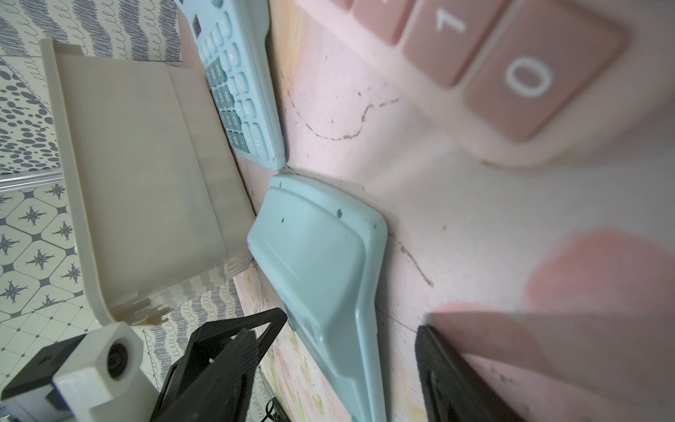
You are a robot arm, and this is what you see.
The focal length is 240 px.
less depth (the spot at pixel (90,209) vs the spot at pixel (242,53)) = spot at pixel (242,53)
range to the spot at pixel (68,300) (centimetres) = 63.2
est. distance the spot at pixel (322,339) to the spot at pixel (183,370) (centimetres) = 16.7
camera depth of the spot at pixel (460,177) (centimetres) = 7.0
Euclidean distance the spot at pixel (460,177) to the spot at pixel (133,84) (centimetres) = 34.7
